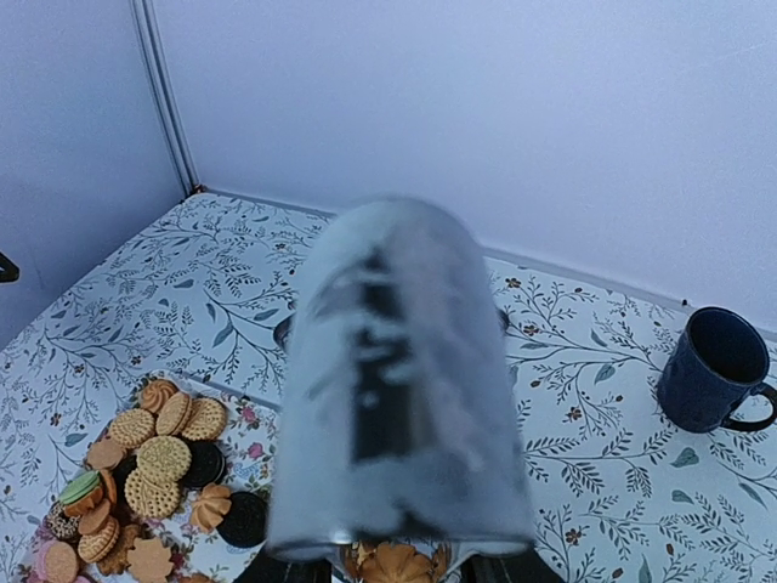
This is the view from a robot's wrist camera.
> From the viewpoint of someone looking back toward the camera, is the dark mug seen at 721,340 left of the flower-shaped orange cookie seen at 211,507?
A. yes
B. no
A
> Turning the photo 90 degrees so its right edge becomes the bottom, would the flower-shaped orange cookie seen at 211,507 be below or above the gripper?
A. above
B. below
A
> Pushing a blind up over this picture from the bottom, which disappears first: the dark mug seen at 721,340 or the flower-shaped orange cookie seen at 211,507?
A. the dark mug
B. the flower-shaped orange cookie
B
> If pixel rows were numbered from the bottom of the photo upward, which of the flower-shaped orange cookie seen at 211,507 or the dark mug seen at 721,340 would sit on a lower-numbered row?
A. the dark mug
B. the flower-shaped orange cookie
B
